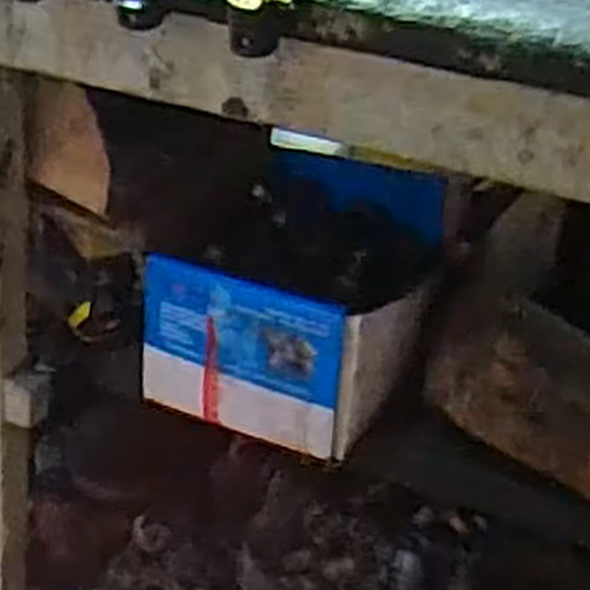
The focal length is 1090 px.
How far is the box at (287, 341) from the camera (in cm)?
99.1
